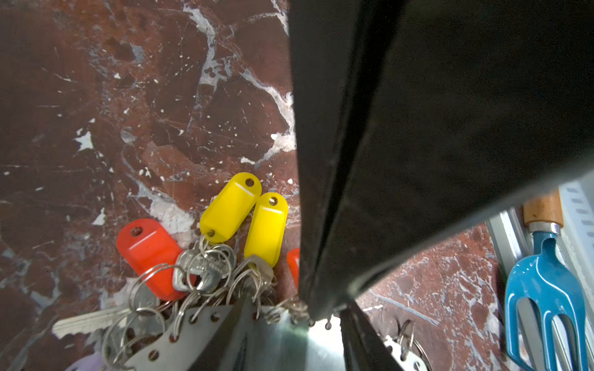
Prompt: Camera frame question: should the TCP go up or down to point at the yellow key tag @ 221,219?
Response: Needs to go up.

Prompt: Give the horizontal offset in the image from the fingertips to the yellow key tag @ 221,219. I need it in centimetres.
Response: Something like 4.3 centimetres left.

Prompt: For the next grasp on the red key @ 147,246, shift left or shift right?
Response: left

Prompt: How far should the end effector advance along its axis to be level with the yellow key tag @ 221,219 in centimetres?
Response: 4.2 centimetres forward.

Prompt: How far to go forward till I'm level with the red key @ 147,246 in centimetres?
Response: About 2.6 centimetres along the axis.

